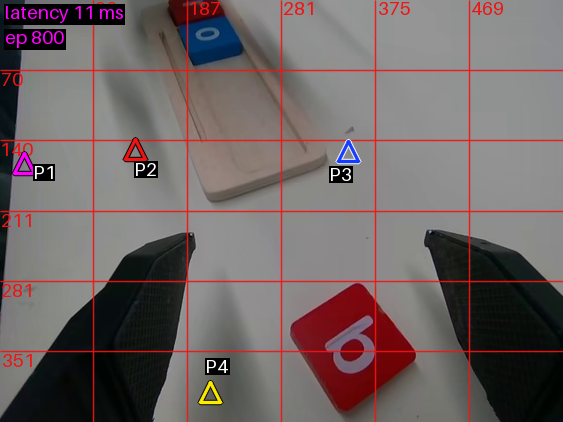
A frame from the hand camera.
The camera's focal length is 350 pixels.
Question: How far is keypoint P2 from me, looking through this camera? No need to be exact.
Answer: 7 inches.

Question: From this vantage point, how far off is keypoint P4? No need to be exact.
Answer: 5 inches.

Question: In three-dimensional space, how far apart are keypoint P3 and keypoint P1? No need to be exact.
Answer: 7 inches.

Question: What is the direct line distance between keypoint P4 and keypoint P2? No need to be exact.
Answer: 5 inches.

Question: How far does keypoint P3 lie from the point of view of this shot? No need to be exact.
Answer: 7 inches.

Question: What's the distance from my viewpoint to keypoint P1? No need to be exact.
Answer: 7 inches.

